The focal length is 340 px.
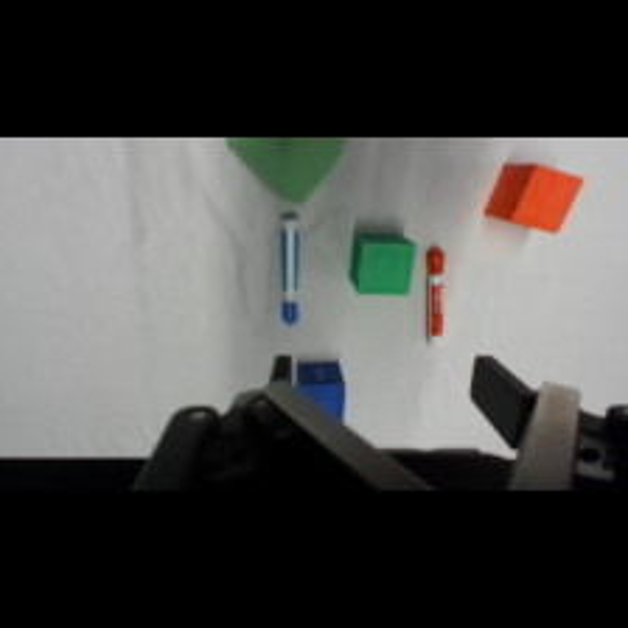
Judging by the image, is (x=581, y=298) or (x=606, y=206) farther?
(x=581, y=298)

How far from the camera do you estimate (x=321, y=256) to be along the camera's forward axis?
1.273ft

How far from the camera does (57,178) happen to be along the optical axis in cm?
33.8

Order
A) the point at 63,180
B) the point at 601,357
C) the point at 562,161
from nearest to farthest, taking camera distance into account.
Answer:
the point at 63,180, the point at 562,161, the point at 601,357

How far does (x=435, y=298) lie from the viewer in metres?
0.40

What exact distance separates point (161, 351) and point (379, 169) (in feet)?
1.08

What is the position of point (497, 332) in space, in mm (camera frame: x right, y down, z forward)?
(238, 18, 442)

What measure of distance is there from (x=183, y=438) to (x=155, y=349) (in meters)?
0.36

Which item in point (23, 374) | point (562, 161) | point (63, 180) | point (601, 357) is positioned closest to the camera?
point (63, 180)

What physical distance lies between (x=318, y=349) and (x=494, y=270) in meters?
0.24

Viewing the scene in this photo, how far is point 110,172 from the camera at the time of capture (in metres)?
0.34

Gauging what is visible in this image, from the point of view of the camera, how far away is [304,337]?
1.394 feet

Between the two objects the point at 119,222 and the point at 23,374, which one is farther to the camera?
the point at 23,374

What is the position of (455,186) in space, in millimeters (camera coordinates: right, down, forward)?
(153, -144, 370)

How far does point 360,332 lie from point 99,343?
1.038ft

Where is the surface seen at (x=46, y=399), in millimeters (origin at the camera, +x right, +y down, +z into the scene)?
(-340, 103, 429)

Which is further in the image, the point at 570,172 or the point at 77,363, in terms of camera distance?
the point at 77,363

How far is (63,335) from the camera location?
15.71 inches

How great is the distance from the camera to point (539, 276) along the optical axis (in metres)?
0.42

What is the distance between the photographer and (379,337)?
17.03 inches

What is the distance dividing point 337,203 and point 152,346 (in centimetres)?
27.7

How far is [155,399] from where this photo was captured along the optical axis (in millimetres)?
441

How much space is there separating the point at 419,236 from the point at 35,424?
0.54m
